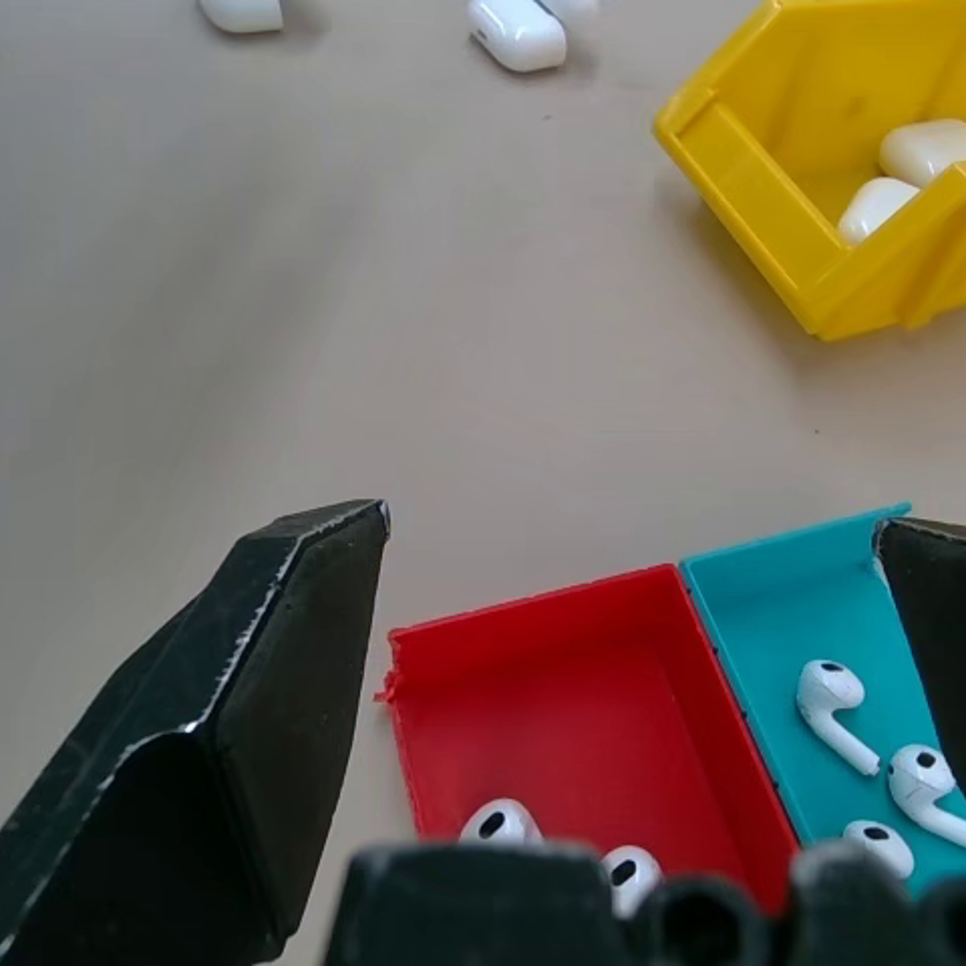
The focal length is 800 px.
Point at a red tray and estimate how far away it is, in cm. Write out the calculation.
Pixel: (578, 703)
Edges: (413, 812), (747, 730)
Size in pixels = √((747 - 413)² + (812 - 730)²) = 344 px
Physical size ≈ 7.6 cm
Distance = focal length · physical size / size in pixels = 800 · 7.6 / 344 = 17.7 cm
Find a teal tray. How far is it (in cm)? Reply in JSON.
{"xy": [797, 598], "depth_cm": 22.3}
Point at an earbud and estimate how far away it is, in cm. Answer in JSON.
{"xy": [922, 779], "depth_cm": 18.8}
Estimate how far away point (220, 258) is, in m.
0.27
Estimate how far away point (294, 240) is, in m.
0.28
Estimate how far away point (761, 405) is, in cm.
26.7
